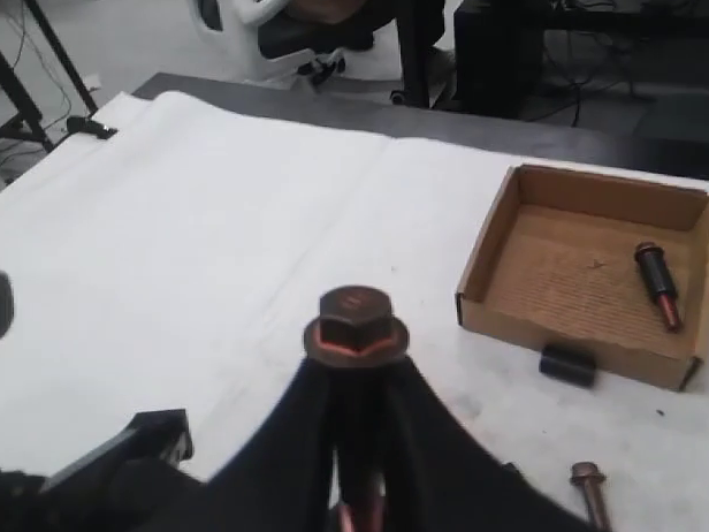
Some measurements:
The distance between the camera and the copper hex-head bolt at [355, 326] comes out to 10.5 cm.
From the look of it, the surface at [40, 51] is 241.7 cm from the camera.
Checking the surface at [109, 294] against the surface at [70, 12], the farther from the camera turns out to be the surface at [70, 12].
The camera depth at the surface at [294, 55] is 151.4 cm.
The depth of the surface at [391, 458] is 9.9 cm.
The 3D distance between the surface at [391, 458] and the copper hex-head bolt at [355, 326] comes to 2.3 cm.
